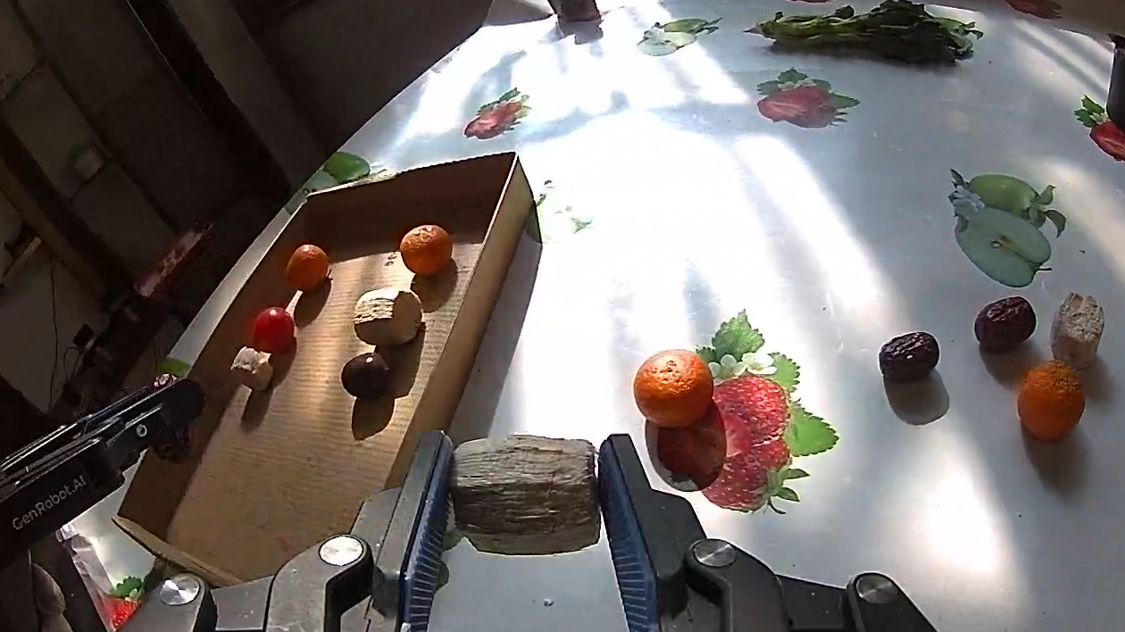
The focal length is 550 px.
* **the beige chunk at x=387, y=314 measured width:** 4 cm
* **spatial distance the tray at x=278, y=471 to the beige chunk at x=387, y=314:** 11 cm
* **farther target (the tray at x=278, y=471, the dark round fruit at x=908, y=359):** The tray
* **the beige chunk at x=387, y=314 range from camera:** 29 cm
